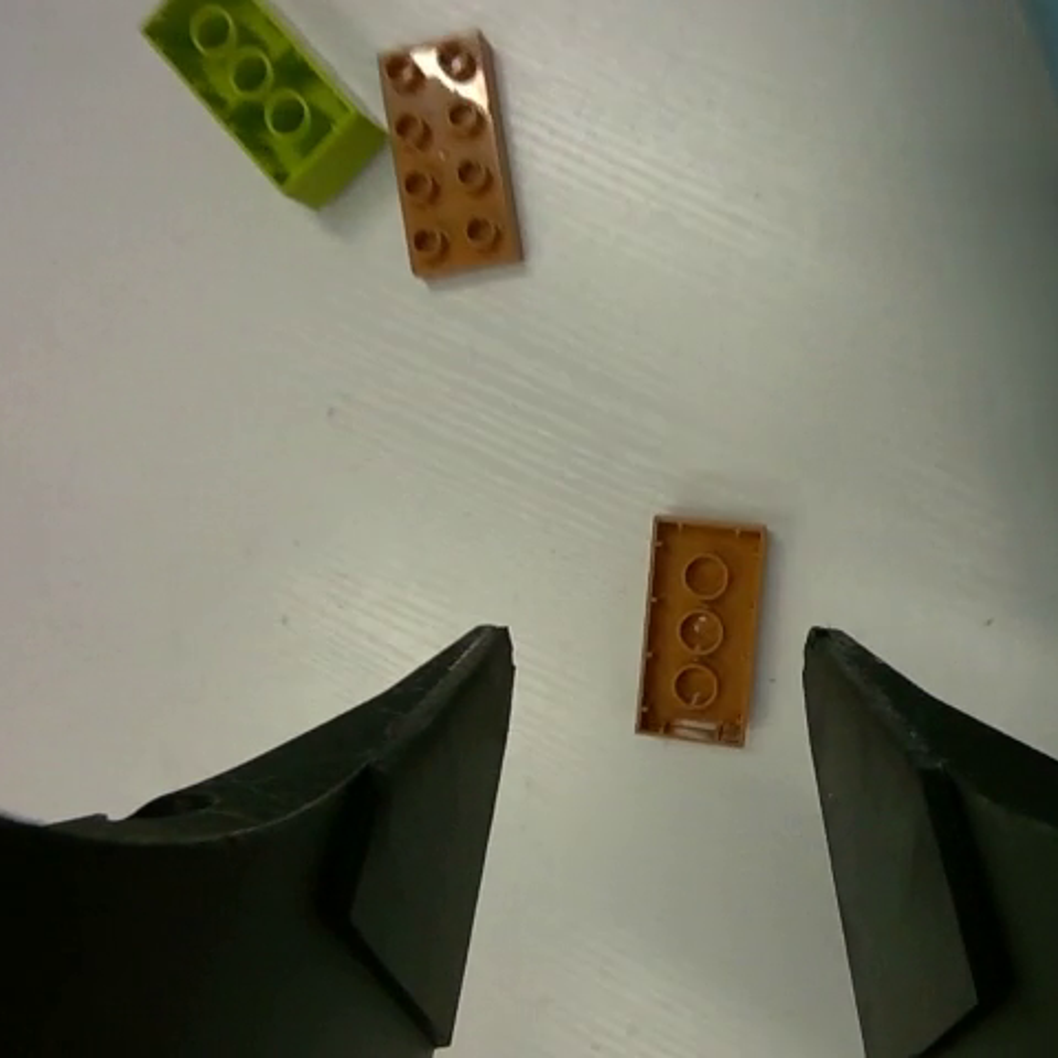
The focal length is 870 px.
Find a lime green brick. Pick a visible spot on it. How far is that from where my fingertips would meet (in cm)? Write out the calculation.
Where the fingertips would meet: pixel (653, 647), depth ≈ 14.9 cm
Lime green brick: pixel (232, 49), depth ≈ 23.9 cm
Forward = object depth - fingertip depth = 23.9 - 14.9 = 9.0 cm
Right of the fingertips ≈ -11.7 cm
Down from the fingertips ≈ -15.3 cm
Straight-line distance = sqrt(forward^2 + right^2 + down^2) = sqrt(9.0^2 + (-11.7)^2 + (-15.3)^2) = 21.3 cm
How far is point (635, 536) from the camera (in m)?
0.256
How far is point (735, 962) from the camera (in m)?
0.265
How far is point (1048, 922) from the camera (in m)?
0.056
